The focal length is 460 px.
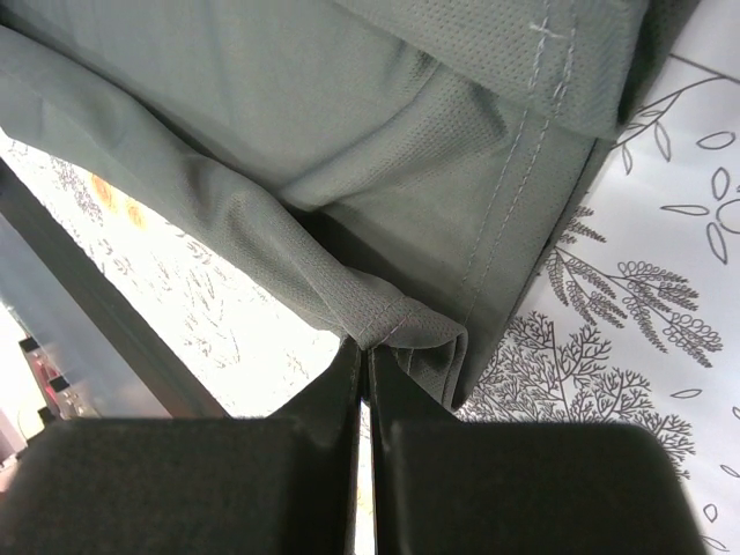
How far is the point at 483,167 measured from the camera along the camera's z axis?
0.435 ft

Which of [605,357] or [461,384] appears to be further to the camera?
[461,384]

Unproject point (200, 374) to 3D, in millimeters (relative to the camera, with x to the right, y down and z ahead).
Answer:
(-134, 72, 357)

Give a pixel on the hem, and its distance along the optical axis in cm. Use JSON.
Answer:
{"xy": [534, 139], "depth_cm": 11.9}

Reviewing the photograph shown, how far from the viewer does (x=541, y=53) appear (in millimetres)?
101

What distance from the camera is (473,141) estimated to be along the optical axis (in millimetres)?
129

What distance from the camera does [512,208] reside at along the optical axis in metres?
0.131

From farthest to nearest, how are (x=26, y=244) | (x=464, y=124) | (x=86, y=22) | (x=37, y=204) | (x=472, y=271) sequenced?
(x=26, y=244) > (x=37, y=204) > (x=86, y=22) > (x=472, y=271) > (x=464, y=124)

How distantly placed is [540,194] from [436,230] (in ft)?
0.129

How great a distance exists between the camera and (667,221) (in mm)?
109

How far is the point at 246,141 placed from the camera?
0.197 meters

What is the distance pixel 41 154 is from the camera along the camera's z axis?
14.75 inches

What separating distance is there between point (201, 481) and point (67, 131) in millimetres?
280

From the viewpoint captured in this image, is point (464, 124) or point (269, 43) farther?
point (269, 43)

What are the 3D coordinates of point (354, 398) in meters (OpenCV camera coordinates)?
(-0.003, 0.024, 0.093)

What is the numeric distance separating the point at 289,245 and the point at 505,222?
7.8 cm

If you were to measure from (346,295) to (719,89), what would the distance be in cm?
10.6

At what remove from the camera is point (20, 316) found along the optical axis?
0.849 meters
